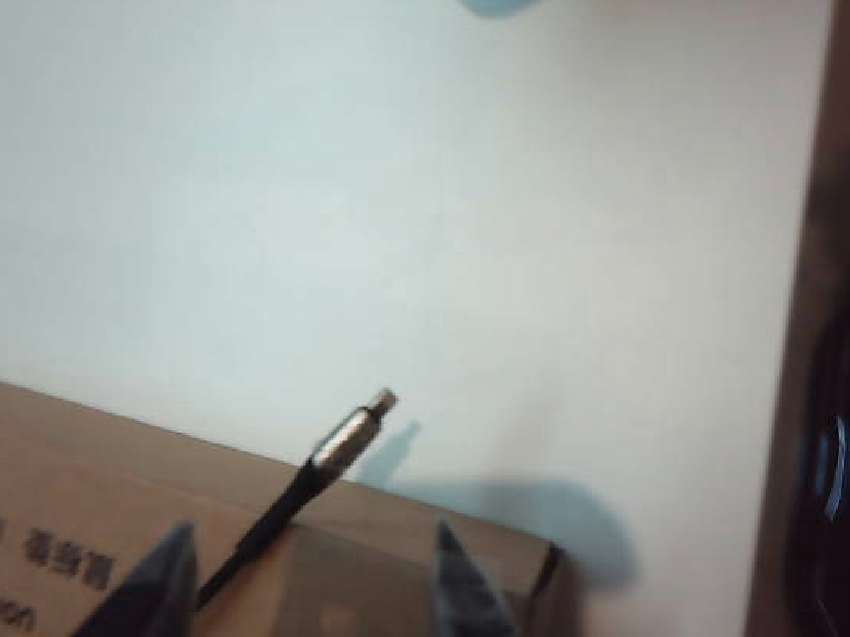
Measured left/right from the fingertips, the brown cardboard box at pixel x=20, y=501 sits 9.0 centimetres to the left.
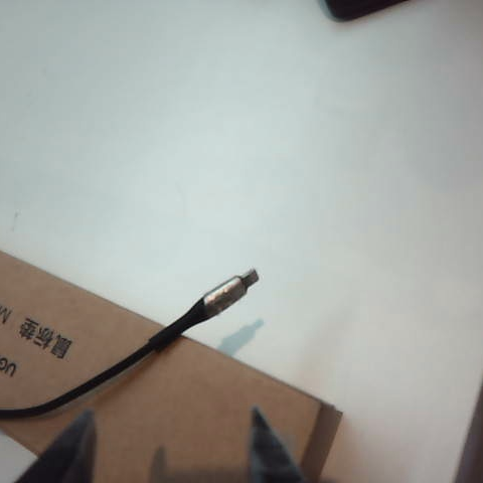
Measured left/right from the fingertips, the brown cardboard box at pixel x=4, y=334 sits 8.7 centimetres to the left.
